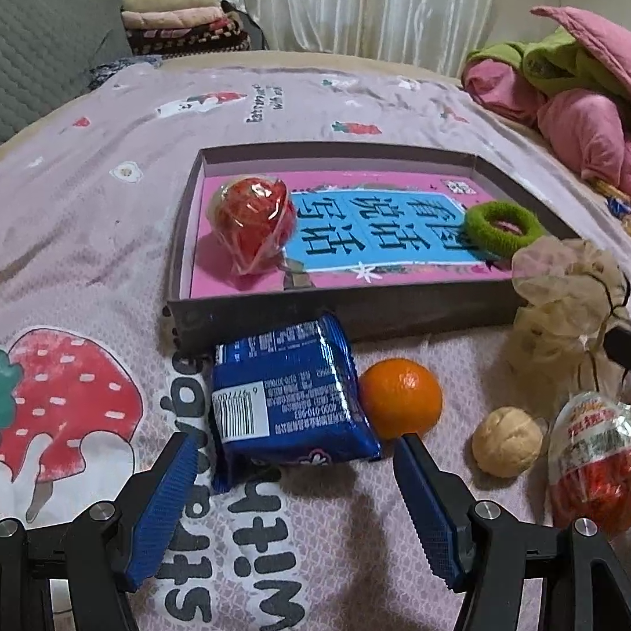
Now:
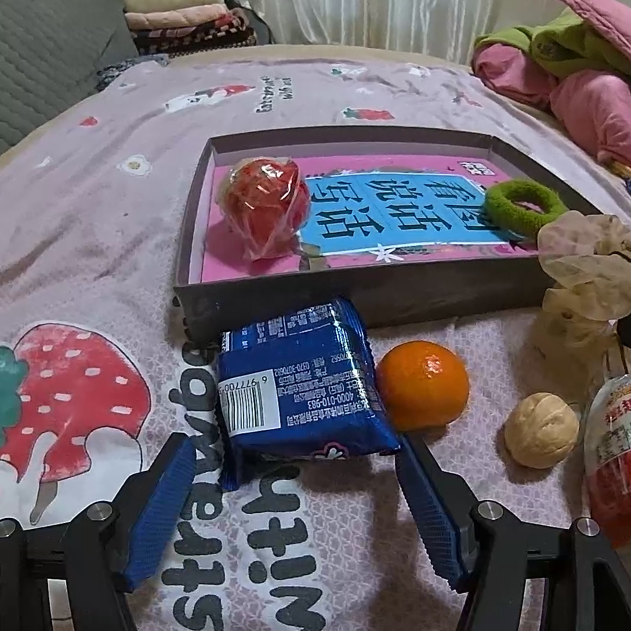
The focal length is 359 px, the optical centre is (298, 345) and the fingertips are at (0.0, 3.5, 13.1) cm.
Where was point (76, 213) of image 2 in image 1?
[70, 218]
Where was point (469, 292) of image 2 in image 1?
[444, 311]
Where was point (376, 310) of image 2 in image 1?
[356, 326]
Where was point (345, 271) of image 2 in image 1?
[329, 291]
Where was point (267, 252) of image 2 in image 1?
[253, 268]
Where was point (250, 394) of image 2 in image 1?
[241, 404]
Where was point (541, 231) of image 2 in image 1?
[516, 255]
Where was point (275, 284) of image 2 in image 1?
[264, 301]
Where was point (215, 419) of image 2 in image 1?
[206, 425]
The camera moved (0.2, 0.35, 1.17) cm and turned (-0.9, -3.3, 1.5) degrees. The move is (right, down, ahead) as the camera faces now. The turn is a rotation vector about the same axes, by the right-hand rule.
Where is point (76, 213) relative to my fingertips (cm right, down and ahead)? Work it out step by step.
Match in image 1: (70, 218)
Lens distortion: too large to triangulate
Depth by eye ≈ 24.4 cm
Right of the camera ≈ -18.6 cm
Down from the camera ≈ -11.0 cm
Offset = (right, down, depth) - fingertips = (-18.6, -11.0, 24.4) - (0.0, 3.5, 13.1) = (-18.6, -14.5, 11.3) cm
Would the fingertips close on that exact spot? no
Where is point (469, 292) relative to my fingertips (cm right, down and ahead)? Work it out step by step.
Match in image 1: (444, 311)
Lens distortion: too large to triangulate
Depth by eye ≈ 16.0 cm
Right of the camera ≈ 8.3 cm
Down from the camera ≈ -2.6 cm
Offset = (right, down, depth) - fingertips = (8.3, -2.6, 16.0) - (0.0, 3.5, 13.1) = (8.3, -6.1, 2.9) cm
Would the fingertips close on that exact spot? no
